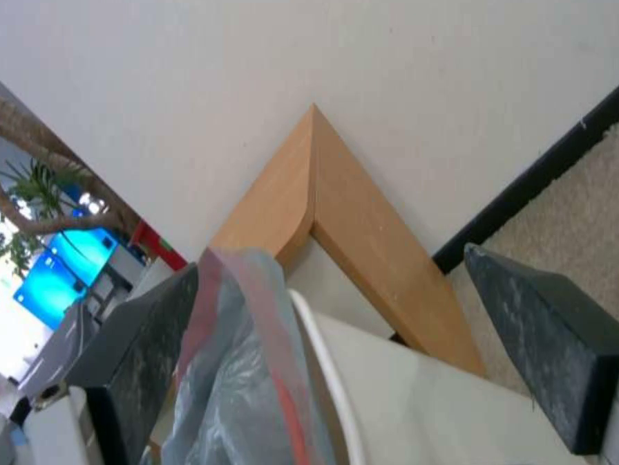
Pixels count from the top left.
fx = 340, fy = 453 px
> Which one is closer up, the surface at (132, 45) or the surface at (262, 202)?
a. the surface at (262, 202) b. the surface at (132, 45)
a
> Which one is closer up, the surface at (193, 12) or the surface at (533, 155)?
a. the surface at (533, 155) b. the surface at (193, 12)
b
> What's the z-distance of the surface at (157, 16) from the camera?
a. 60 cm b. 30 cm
a
